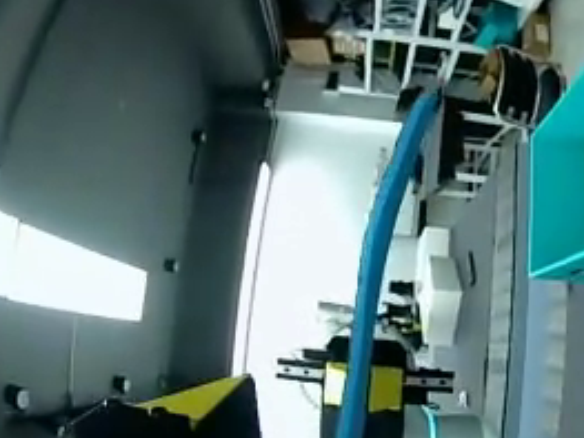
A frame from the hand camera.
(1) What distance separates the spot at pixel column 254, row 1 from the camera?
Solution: About 4.38 meters
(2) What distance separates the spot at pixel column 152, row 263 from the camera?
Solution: About 4.66 meters
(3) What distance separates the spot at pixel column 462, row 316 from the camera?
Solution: About 1.95 meters
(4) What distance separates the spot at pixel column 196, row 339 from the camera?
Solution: About 5.10 meters
